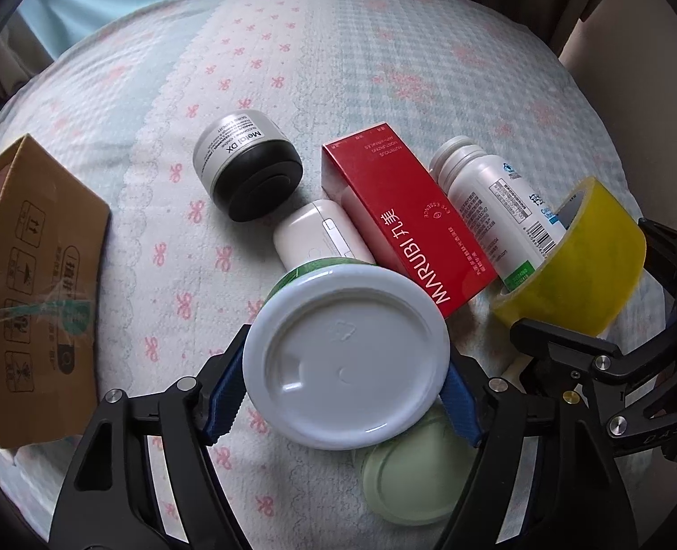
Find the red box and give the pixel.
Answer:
(406, 227)

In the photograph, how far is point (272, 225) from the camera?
15.9 cm

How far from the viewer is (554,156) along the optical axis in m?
0.181

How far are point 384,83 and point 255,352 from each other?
0.246 meters

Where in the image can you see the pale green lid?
(415, 477)

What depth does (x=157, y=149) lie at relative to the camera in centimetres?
17.5

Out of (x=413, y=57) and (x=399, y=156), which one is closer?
(x=399, y=156)

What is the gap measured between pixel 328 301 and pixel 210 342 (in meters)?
0.089

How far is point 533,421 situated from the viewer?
0.196 feet

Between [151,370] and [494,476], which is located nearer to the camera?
[494,476]

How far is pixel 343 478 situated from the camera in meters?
0.118

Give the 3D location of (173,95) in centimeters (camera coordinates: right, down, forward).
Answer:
(-17.1, -18.4, 19.6)

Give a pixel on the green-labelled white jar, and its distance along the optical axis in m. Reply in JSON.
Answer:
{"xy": [346, 356], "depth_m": 0.088}

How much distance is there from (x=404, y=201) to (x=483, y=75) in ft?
0.837

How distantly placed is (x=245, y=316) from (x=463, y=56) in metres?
0.377

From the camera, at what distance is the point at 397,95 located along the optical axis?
0.197 m

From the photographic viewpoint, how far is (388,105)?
193mm

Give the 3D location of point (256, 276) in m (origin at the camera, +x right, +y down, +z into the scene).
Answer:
(-0.046, 0.001, 0.149)

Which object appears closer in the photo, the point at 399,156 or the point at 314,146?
the point at 399,156

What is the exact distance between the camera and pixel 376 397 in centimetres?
8.9
